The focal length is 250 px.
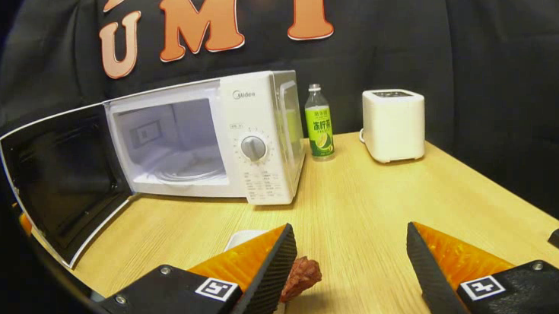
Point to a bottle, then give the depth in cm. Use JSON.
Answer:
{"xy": [319, 121], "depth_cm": 55.8}

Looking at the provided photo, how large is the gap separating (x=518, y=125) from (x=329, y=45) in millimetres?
682

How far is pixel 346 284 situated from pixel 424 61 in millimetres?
800

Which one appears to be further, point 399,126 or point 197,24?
point 197,24

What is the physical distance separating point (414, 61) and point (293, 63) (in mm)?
418

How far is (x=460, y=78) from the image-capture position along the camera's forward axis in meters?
0.620

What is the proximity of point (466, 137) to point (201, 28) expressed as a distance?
3.455ft

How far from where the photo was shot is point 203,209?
17.44 inches

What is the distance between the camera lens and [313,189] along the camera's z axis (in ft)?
1.506

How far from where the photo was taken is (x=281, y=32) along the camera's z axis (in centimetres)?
69.3

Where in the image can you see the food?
(301,277)

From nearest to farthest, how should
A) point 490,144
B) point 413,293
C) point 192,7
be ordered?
point 413,293 → point 490,144 → point 192,7

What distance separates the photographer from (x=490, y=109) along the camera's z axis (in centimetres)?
53.2

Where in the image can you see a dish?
[244, 237]

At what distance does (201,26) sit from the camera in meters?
0.715

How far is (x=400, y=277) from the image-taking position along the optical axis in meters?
0.214

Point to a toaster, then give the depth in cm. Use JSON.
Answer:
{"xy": [394, 124], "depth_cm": 44.0}

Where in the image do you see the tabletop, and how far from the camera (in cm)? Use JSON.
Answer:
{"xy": [379, 220], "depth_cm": 32.2}

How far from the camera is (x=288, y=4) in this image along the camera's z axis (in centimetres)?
65.0

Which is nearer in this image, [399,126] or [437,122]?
[399,126]

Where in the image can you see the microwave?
[220, 141]

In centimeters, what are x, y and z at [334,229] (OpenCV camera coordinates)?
(7.2, 12.0, 32.9)

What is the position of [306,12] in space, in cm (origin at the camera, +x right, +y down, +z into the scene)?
(5.9, -52.7, 65.4)
